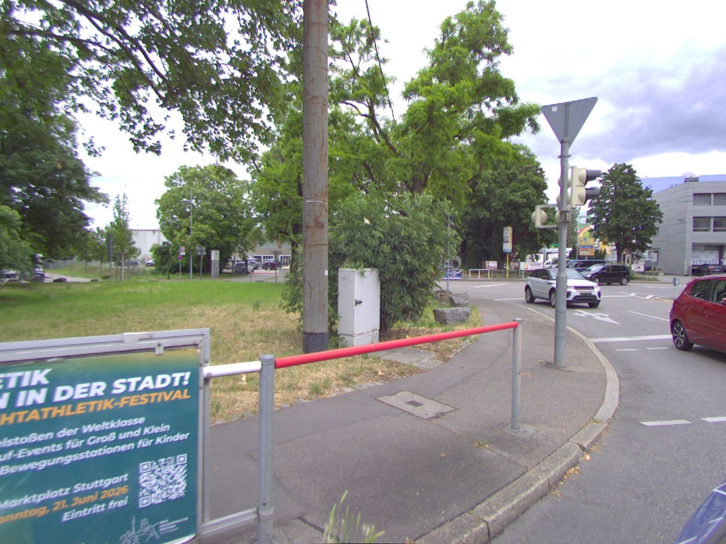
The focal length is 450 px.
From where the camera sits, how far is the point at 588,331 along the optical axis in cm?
1128

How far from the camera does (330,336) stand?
7.29 meters

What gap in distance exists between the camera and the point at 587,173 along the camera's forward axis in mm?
6695

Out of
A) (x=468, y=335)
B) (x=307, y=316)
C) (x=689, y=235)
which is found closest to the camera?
(x=307, y=316)

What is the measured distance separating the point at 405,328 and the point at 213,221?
156ft

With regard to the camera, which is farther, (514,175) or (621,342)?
(514,175)

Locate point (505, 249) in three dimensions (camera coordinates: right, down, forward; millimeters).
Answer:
(14607, -2220, 46067)

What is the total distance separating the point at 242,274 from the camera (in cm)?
5857

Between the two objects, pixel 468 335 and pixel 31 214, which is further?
pixel 31 214

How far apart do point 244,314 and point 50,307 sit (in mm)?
7010

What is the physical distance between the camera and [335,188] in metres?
21.7

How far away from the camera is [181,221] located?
172 ft

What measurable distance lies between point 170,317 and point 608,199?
163ft

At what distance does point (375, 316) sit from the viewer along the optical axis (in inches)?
298

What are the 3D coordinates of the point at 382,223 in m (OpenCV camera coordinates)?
(0.34, -0.82, 7.94)

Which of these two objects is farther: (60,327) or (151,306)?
(151,306)

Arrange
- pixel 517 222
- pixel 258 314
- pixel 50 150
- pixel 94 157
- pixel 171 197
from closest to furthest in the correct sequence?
pixel 258 314 < pixel 94 157 < pixel 50 150 < pixel 517 222 < pixel 171 197

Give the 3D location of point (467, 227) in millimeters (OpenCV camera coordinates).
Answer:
(10409, -4271, 44725)

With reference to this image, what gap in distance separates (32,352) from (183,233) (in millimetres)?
53375

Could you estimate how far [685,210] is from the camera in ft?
204

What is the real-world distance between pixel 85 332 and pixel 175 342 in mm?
2902

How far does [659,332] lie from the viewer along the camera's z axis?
435 inches

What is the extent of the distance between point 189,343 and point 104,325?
3.70 m
